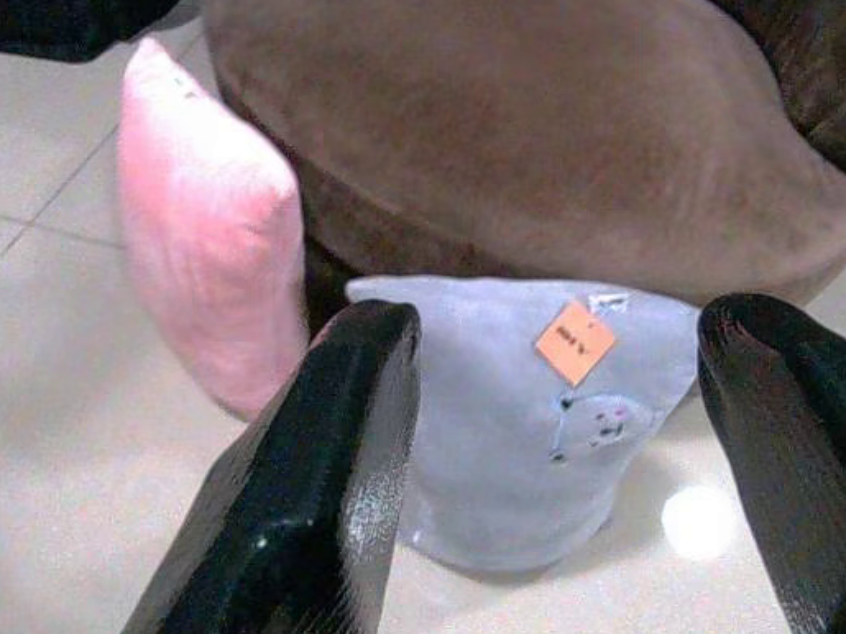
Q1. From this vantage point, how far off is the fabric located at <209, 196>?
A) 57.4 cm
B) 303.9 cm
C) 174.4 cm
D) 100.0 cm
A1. A

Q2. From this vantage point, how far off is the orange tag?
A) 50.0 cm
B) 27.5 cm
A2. A

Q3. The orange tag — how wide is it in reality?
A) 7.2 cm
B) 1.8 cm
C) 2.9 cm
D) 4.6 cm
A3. D

